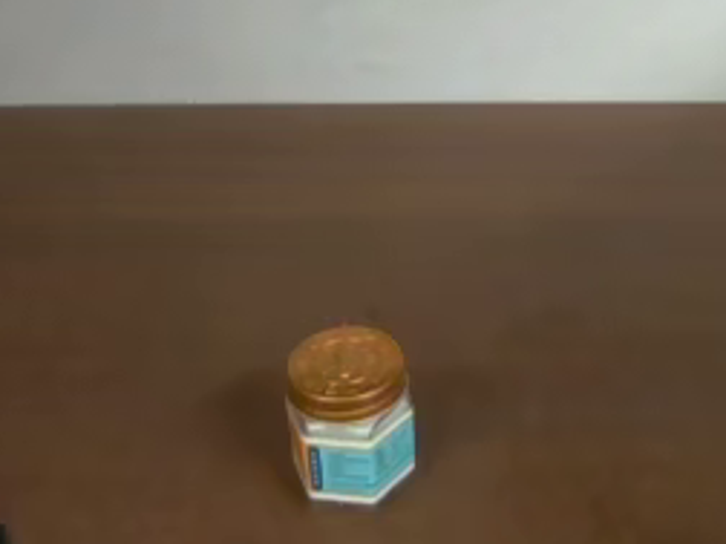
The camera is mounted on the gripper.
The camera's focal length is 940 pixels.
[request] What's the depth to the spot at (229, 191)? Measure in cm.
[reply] 53.4
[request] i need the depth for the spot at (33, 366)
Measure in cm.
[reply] 41.0
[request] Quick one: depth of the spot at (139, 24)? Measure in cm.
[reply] 61.7
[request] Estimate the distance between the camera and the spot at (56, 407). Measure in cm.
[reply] 38.7
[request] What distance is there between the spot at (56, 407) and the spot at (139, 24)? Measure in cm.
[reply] 31.4
